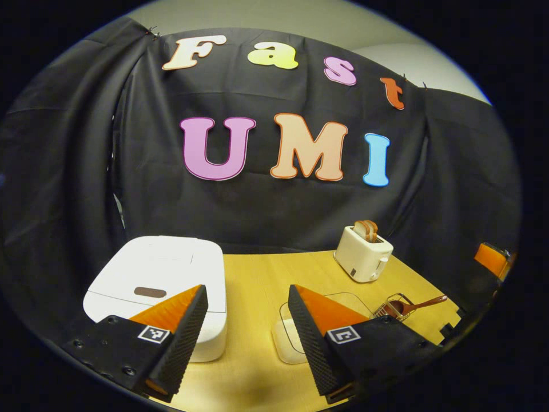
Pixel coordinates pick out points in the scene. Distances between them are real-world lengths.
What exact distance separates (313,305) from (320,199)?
685 mm

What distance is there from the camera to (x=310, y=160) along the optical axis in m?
0.692

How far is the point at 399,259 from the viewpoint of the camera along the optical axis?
28.92 inches

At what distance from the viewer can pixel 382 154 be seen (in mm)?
714

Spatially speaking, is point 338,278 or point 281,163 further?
point 281,163

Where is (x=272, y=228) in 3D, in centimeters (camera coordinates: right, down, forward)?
(-0.7, 10.8, 76.6)

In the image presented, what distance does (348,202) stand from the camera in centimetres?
78.6

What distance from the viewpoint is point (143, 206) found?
0.578 m

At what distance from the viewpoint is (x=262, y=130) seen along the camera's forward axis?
2.045 ft

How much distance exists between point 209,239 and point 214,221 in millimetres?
94

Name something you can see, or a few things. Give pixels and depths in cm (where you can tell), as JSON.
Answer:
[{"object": "rice cooker", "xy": [158, 285], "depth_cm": 20.4}, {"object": "worktop", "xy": [255, 275], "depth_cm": 55.0}, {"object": "white toaster", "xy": [363, 257], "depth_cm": 50.9}, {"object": "wire chopstick holder", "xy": [390, 308]}, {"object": "wooden spoon", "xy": [413, 304]}]

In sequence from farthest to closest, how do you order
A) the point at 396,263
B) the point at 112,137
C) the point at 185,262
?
1. the point at 396,263
2. the point at 112,137
3. the point at 185,262

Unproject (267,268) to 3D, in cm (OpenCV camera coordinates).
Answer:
(-2.0, 24.6, 60.0)

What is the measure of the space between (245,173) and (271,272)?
0.416m

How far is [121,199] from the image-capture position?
536 millimetres

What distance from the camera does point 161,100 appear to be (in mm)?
515

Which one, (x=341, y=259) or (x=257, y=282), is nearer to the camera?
(x=257, y=282)

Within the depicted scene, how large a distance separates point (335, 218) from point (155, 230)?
0.782 m
